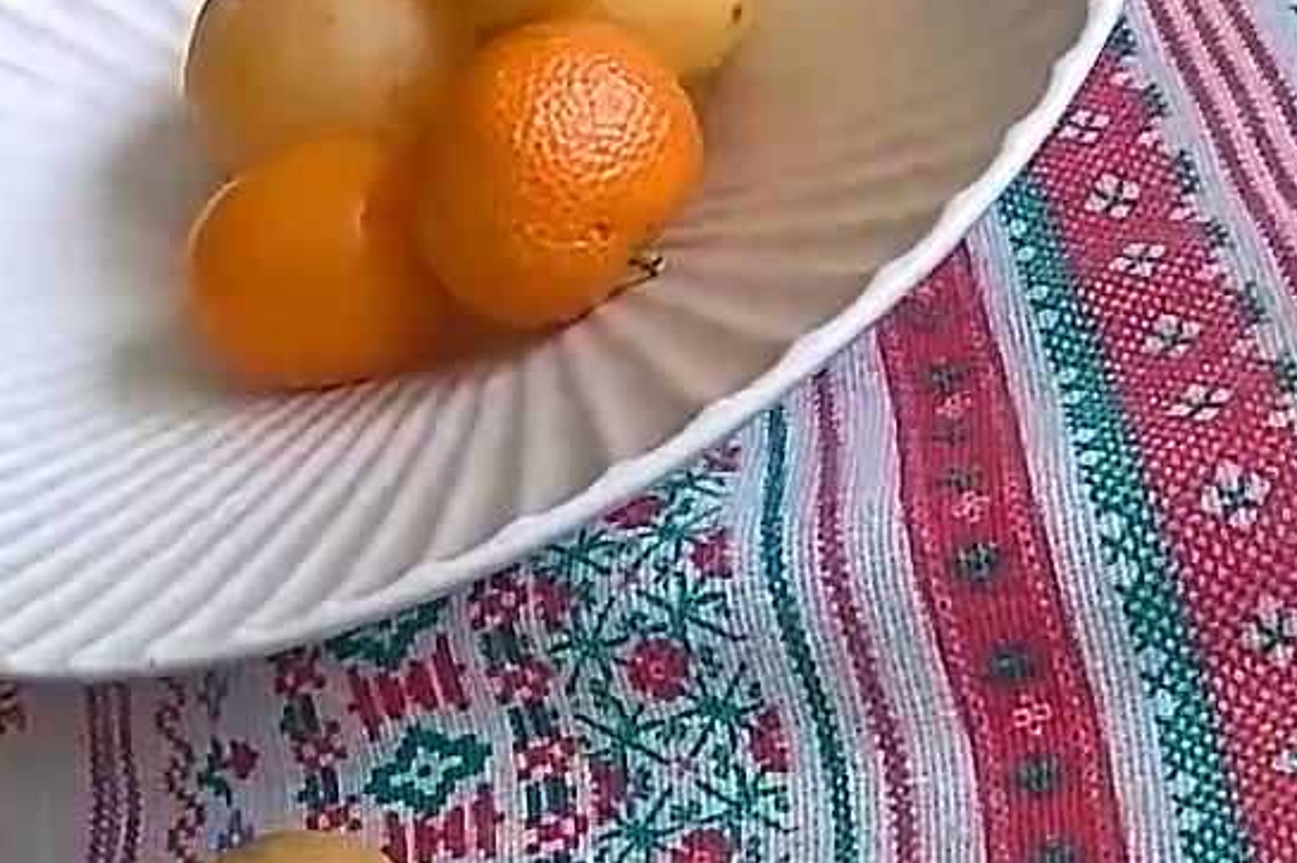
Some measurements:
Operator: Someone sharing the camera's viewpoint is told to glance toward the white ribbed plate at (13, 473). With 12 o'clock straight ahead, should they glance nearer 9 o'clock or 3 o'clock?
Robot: 9 o'clock
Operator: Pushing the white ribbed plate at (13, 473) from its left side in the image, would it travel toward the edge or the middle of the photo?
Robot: The middle
